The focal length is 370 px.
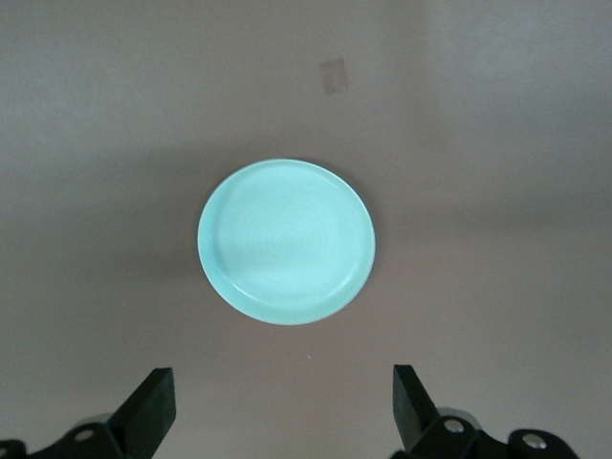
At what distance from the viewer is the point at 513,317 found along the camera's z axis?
43.0cm

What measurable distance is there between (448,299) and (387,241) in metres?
0.10

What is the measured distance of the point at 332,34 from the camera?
334mm

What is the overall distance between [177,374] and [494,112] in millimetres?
467

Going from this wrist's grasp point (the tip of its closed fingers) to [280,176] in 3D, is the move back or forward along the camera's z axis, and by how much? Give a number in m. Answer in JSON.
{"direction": "forward", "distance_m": 0.213}

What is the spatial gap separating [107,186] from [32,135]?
0.08 meters

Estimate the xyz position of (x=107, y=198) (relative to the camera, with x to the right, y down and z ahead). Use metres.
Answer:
(-0.213, -0.037, 0.389)

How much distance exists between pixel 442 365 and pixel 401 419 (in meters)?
0.36

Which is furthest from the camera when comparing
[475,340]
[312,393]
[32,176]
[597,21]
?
[312,393]

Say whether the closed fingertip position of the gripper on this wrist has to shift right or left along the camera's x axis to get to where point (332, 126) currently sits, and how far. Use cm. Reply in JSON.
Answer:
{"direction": "right", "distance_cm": 3.3}

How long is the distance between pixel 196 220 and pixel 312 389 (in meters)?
0.26

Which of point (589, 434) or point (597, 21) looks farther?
point (589, 434)

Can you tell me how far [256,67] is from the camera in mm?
344

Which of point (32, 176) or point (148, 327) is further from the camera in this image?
point (148, 327)

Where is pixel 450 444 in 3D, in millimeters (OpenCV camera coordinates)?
(37, 55, 96)

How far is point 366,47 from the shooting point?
337 mm

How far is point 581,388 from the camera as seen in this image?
46.3cm

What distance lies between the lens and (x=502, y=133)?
0.36m

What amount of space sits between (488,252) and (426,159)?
0.13 m

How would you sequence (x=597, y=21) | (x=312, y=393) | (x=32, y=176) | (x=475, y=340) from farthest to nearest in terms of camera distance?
(x=312, y=393)
(x=475, y=340)
(x=32, y=176)
(x=597, y=21)

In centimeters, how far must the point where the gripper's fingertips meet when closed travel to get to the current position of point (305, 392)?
33.8

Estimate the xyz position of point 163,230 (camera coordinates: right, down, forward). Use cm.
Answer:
(-15.8, -0.3, 40.0)

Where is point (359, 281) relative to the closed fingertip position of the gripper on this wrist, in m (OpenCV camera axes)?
(0.065, -0.010, 0.243)

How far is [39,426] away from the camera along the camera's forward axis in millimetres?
498

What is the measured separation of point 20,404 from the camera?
19.08 inches

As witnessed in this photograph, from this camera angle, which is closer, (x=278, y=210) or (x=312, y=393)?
(x=278, y=210)

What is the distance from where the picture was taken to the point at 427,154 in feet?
1.21
